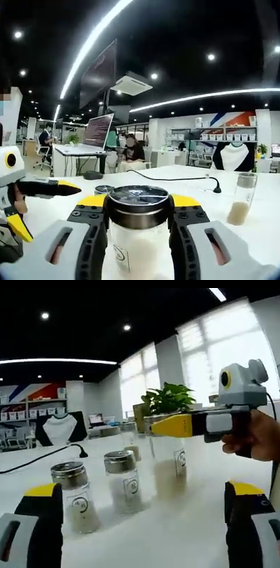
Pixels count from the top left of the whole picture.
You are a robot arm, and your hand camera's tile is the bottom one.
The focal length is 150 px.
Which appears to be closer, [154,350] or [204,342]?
[204,342]

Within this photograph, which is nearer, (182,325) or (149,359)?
(182,325)

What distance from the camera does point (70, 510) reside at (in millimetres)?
141

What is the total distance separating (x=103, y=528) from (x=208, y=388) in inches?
101.44

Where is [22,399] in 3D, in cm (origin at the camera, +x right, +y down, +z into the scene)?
(-383.2, -83.9, 371.6)

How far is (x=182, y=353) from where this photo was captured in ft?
8.47

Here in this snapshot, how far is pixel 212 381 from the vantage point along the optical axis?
221.5 cm

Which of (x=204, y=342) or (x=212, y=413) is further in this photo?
(x=204, y=342)

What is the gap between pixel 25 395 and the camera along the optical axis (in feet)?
12.76

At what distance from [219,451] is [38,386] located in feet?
18.01

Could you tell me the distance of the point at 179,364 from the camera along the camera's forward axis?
2.67 meters

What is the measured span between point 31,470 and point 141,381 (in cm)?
353.6

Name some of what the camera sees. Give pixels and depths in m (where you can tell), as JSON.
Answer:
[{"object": "potted green plant", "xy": [167, 399], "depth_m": 0.992}, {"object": "white table", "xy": [154, 556]}]

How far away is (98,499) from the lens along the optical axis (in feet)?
0.78

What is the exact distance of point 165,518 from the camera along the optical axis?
17.0 cm

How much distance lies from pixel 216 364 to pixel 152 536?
2593mm

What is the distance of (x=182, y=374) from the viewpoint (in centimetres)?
265.1

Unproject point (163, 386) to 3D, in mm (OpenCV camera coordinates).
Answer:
(488, -863, 3057)
